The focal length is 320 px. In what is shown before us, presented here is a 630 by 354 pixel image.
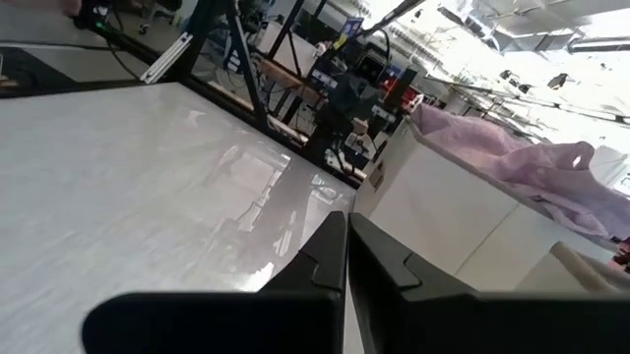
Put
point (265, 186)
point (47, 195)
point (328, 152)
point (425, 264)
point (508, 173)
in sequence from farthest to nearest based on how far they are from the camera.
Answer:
point (328, 152), point (265, 186), point (508, 173), point (47, 195), point (425, 264)

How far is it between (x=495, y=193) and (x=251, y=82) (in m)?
0.604

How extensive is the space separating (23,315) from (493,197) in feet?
1.510

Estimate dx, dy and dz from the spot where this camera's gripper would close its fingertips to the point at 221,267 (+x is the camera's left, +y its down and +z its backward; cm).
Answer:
(10.8, 7.8, -22.2)

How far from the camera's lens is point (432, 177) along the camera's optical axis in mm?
411

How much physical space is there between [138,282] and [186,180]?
0.192m

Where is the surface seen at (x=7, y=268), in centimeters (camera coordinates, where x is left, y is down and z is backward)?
(21.7, 6.6, -22.3)

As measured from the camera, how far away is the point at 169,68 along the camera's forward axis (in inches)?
30.11

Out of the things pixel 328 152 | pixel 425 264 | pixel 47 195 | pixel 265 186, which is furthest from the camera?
pixel 328 152

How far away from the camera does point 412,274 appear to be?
0.210 ft

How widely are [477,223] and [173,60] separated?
2.335ft

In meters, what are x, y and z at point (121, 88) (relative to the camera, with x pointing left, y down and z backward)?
(0.362, -0.164, -0.590)

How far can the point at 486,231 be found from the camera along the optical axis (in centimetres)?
41.3

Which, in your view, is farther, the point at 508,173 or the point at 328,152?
the point at 328,152

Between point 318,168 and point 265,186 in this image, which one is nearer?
point 265,186

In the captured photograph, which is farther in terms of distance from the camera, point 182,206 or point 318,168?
point 318,168

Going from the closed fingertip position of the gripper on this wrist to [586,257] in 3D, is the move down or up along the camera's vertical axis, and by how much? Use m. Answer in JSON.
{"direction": "down", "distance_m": 0.036}

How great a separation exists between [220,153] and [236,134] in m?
0.140

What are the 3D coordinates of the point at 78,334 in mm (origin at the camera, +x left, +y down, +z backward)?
(158, 106, -210)

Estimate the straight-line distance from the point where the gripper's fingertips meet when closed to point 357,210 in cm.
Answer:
48.2

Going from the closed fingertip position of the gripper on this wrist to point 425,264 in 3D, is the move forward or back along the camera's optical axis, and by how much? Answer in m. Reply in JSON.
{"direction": "back", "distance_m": 0.040}

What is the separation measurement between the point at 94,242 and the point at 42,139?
0.169 metres

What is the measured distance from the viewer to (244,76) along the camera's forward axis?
79.1cm

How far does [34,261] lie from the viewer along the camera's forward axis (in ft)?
0.775

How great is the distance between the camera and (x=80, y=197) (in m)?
0.311

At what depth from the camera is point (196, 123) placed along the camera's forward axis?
630 millimetres

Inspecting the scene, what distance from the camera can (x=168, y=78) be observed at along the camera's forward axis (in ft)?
2.532
